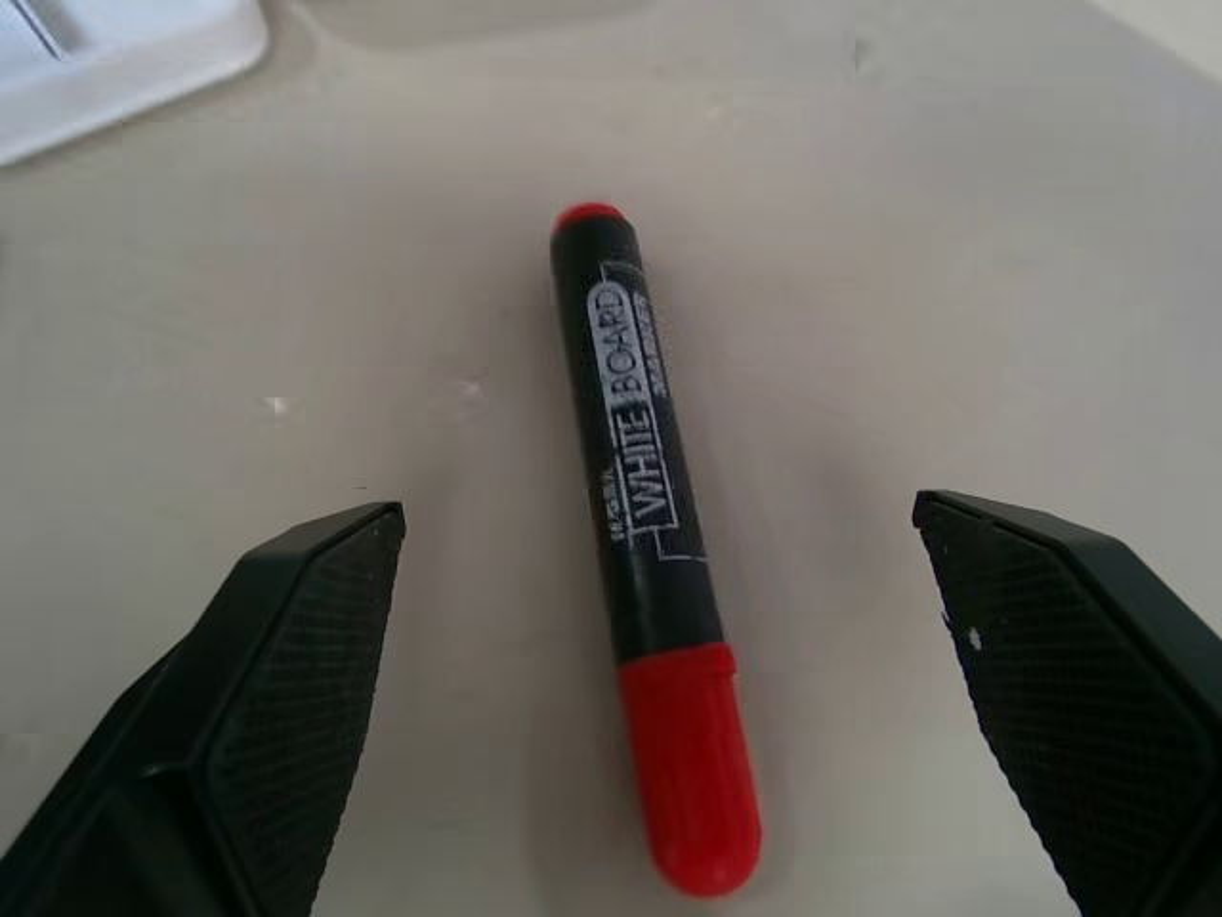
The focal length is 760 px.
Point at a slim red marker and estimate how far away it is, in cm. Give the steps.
Location: (673, 650)
Edges: (600, 558), (701, 541)
Span in the image = sqrt((701 - 600)^2 + (558 - 541)^2) = 102 px
Physical span: about 1.7 cm
Distance from the camera = focal length * physical span / span in the image = 760 * 1.7 / 102 = 12.7 cm
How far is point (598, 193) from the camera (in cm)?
18.2
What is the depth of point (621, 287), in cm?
14.8
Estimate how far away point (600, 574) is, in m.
0.140
